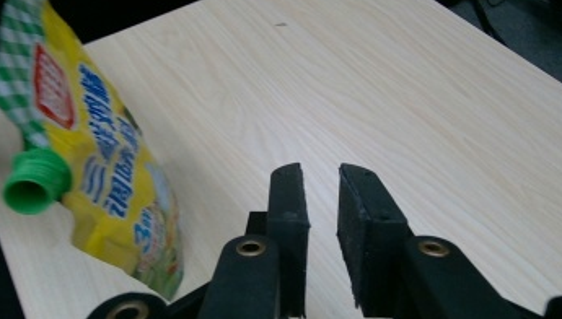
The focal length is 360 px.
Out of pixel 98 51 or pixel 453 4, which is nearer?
pixel 98 51

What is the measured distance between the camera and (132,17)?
48.91 inches

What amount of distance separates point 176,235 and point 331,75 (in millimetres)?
260

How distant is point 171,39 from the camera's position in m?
0.463

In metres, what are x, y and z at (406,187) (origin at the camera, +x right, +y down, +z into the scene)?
(0.124, 0.028, 0.345)

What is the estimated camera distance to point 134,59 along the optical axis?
443mm

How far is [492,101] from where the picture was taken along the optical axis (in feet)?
1.339

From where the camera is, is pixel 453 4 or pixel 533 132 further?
pixel 453 4

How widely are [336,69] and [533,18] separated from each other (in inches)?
61.36

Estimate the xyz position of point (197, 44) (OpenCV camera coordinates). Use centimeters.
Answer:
(-10.5, -14.6, 45.7)

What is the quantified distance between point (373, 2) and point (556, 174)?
324 mm

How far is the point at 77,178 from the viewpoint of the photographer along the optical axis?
0.520 feet

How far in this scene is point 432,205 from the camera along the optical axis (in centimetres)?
33.5

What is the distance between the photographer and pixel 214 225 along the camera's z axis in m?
0.323

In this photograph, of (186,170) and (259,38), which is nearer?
(186,170)

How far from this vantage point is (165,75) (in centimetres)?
42.7

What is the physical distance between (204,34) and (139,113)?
144mm

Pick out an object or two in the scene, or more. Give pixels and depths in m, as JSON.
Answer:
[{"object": "pouch", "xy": [108, 178], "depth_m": 0.195}]
